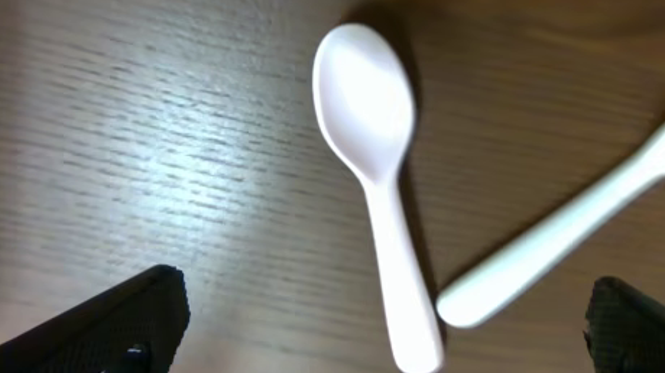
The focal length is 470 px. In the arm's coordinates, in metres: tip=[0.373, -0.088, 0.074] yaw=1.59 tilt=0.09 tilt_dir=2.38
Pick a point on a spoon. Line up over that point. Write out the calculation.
Spoon: pixel (363, 94)
Going straight down, the gripper lands at: (370, 156)
Gap right in the image ≈ -0.003 m
Gap up in the image ≈ 0.024 m
Image right, in the arm's axes = (cos(yaw), sin(yaw)) = (cos(1.59), sin(1.59)) = (-0.019, 1.000)
Image up, in the arm's axes = (-sin(yaw), cos(yaw)) = (-1.000, -0.019)
Move = gap right × image right + gap up × image up = -0.003 × (-0.019, 1.000) + 0.024 × (-1.000, -0.019) = (-0.024, -0.003) m
Goal = tip + move = (0.373, -0.088) + (-0.024, -0.003) = (0.349, -0.091) m
Length of the move = √((-0.024)² + (-0.003)²) = 0.024 m
Lined up before moving (within 0.02 m)? 0.024 ≥ 0.02, so no
